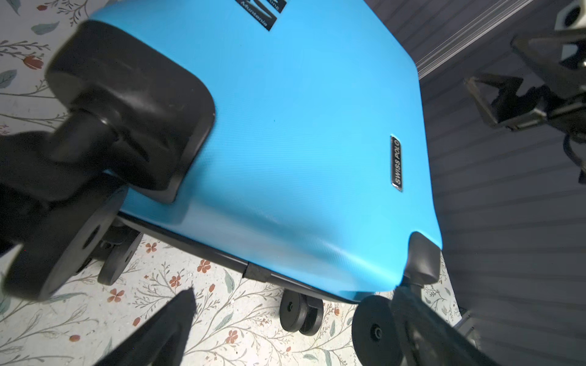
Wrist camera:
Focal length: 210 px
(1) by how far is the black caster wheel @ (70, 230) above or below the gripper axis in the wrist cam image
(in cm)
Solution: 3.6 up
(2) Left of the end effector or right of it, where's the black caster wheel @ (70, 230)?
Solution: left
